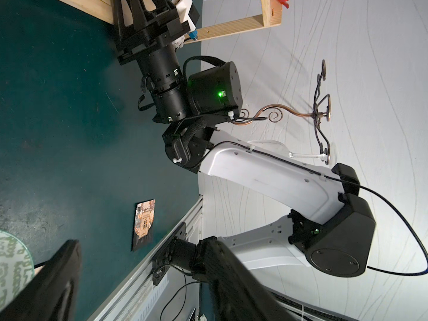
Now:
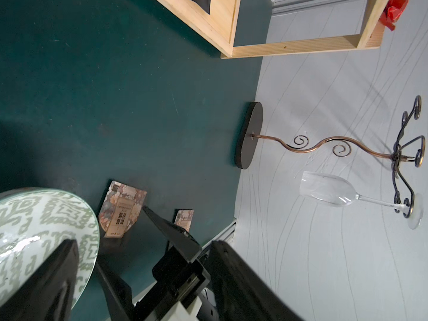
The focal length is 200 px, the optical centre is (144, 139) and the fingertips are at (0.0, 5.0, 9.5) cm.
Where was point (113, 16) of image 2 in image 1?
[15, 25]
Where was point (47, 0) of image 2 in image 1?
out of view
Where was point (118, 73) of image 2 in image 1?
[35, 85]
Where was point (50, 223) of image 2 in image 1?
out of view
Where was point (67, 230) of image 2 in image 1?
out of view
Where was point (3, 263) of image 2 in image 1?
out of view
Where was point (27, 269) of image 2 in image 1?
out of view
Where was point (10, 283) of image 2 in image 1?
out of view
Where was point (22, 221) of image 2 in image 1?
out of view
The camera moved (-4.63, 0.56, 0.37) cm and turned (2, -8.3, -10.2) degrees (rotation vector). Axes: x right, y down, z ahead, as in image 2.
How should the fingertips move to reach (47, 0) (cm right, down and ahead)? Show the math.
In image 1: out of view, so can't triangulate
Depth ~ 16.6 cm
Right of the camera ~ -8.1 cm
Down from the camera ~ -10.8 cm
Offset = (right, down, depth) - fingertips = (-8.1, -10.8, 16.6) - (0.0, 5.0, 9.5) = (-8.1, -15.8, 7.1) cm
Is that point where the fingertips would close? no
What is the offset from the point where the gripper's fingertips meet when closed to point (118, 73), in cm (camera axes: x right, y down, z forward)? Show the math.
In image 1: (35, 85)
Lens distortion: small
Corrected for the turn = (35, 85) rotated by (-2, 8.3, 10.2) degrees = (80, 81)
Disparity in x = 80 - 118 = -38 px
Pixels from centre = 80 - 144 = -64 px
Depth = (focal length * move right - pixels from centre * move ahead) / disparity = (200 * (-4.63) - (-64) * 0.37) / (-38) = (-926 - (-23.68)) / (-38) = -902.32 / (-38) = 23.7 cm
Right of the camera ~ -3.1 cm
Down from the camera ~ -7.2 cm
Offset = (right, down, depth) - fingertips = (-3.1, -7.2, 23.7) - (0.0, 5.0, 9.5) = (-3.1, -12.2, 14.2) cm
Is that point where the fingertips would close? no
